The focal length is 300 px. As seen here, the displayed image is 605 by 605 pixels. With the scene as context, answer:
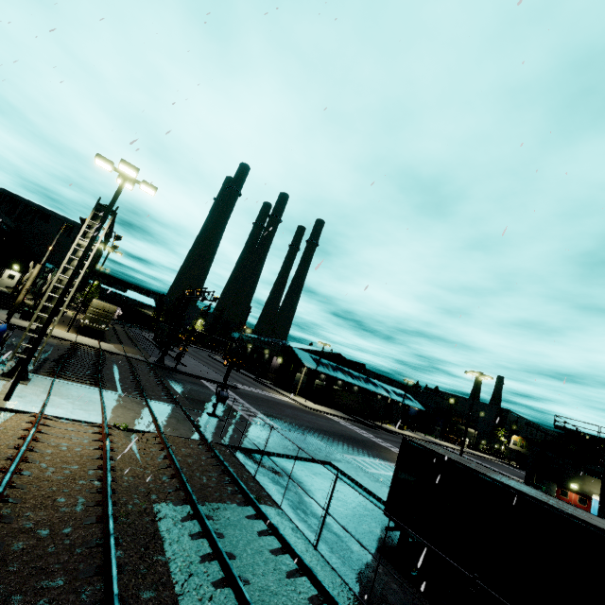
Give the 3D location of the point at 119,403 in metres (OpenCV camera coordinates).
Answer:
(-9.23, 5.08, 15.27)

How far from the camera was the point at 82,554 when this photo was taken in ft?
18.8

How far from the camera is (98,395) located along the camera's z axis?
15273mm

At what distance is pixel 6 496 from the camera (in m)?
6.34

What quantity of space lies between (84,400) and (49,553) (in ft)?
32.7

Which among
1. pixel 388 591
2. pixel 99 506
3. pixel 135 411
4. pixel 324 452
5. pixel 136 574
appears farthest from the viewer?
pixel 324 452

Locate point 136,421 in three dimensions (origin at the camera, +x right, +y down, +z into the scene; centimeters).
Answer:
(-749, 535, 1365)

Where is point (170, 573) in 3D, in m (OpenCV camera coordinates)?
(-2.70, 5.54, 6.19)

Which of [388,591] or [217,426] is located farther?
[217,426]

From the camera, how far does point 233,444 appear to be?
50.0 feet

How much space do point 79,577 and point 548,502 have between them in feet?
36.1

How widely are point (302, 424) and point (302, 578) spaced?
73.2ft

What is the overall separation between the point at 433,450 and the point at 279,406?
86.8 ft

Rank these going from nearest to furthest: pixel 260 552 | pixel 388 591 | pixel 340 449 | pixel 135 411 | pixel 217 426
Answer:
1. pixel 260 552
2. pixel 388 591
3. pixel 135 411
4. pixel 217 426
5. pixel 340 449

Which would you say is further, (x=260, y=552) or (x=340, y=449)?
(x=340, y=449)

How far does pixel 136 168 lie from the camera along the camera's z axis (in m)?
12.1

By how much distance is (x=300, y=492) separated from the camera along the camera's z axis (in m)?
13.4

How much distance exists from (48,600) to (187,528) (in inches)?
128

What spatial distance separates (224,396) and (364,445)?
17533 millimetres

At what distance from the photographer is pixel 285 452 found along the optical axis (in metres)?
17.1

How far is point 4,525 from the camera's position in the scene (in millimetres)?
5750

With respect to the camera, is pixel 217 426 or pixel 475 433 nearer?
pixel 217 426

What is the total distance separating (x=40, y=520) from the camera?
6180mm
